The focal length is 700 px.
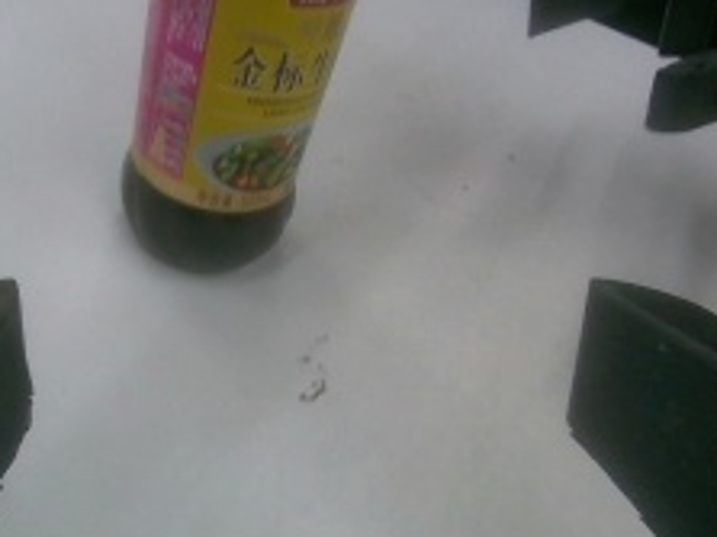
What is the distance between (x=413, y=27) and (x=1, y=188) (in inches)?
11.81

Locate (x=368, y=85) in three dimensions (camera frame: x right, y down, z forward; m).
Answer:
(0.004, -0.102, 0.396)

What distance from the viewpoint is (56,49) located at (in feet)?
1.08

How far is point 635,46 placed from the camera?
21.65 inches

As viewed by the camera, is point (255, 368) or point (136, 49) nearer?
point (255, 368)

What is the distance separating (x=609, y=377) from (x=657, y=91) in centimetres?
17.3

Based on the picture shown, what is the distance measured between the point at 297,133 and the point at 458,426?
115 mm

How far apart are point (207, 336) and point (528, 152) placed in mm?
228

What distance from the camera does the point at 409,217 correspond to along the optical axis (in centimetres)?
32.5

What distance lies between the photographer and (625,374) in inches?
3.68

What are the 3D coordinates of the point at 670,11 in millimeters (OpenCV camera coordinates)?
(131, -110, 327)

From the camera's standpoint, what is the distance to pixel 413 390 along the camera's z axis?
0.841 feet

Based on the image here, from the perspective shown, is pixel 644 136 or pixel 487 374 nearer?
pixel 487 374

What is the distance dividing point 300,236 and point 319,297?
3.3 cm

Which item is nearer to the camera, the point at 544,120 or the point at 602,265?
the point at 602,265

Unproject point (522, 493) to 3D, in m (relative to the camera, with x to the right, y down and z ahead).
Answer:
(0.053, 0.074, 0.242)

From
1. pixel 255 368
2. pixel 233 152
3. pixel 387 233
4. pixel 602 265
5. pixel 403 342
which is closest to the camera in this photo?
pixel 233 152

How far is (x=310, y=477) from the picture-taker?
21.7 centimetres

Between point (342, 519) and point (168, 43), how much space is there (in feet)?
0.50

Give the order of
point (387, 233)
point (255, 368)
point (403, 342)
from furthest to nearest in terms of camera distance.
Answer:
point (387, 233)
point (403, 342)
point (255, 368)

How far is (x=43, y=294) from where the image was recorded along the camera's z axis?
0.750 feet

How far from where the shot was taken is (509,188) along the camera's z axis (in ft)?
1.21

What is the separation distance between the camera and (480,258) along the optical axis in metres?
0.32
